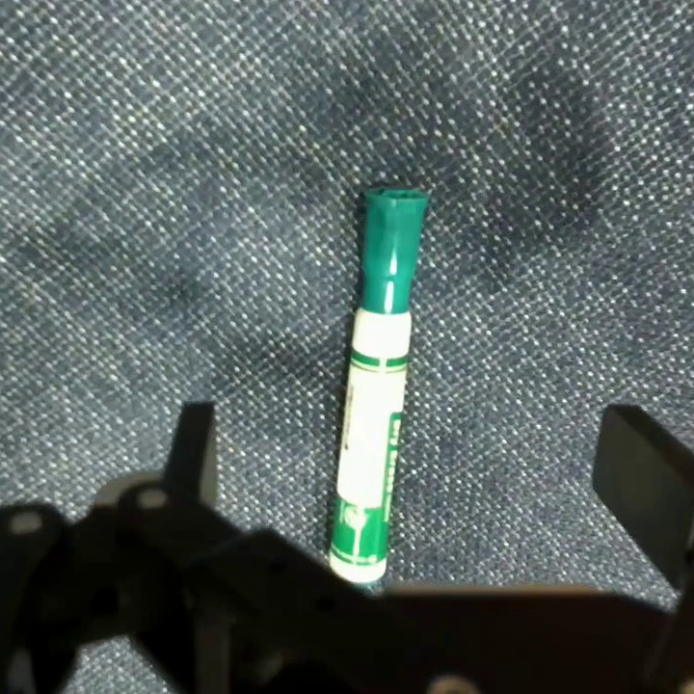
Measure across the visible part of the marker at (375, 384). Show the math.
Real span ~ 1.6 cm
Edges: (348, 382), (404, 388)
Apparent span = sqrt((404 - 348)**2 + (388 - 382)**2) = 56 px
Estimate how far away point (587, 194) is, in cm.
20.0
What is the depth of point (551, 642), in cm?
8.7
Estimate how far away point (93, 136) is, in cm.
18.7
